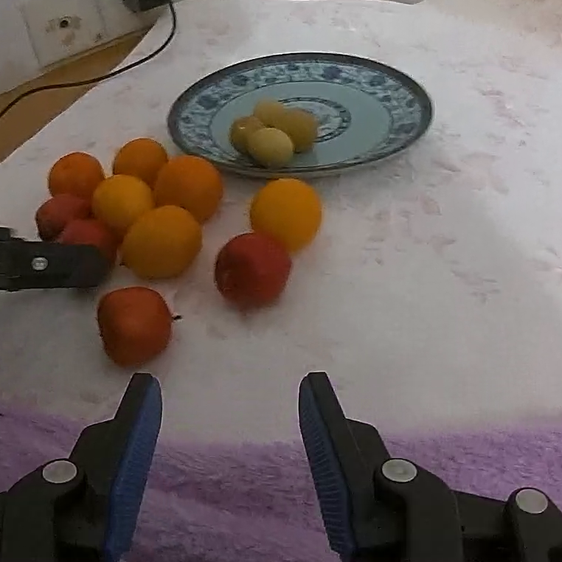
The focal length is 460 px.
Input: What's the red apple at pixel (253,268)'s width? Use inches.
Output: 1.2 in.
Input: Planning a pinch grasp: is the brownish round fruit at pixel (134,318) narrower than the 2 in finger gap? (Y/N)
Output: Y.
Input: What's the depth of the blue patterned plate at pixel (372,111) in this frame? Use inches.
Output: 11.4 in.
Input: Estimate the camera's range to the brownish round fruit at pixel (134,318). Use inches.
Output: 6.8 in.
